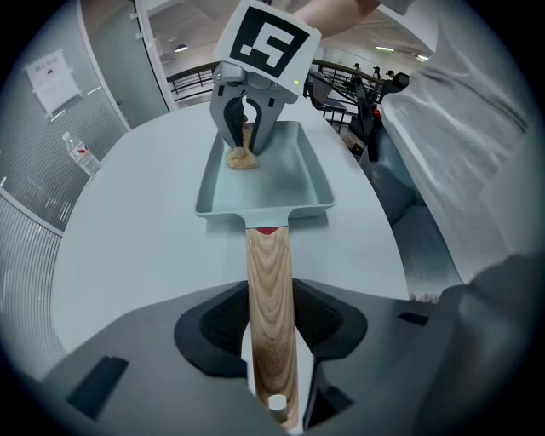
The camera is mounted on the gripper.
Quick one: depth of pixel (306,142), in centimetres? about 19.6 centimetres
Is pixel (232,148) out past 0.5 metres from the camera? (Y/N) N
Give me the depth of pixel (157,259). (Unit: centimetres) about 13.8 centimetres
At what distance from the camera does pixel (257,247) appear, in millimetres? about 110 millimetres
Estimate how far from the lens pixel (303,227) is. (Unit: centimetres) about 16.3 centimetres
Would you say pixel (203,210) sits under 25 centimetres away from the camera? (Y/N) Y
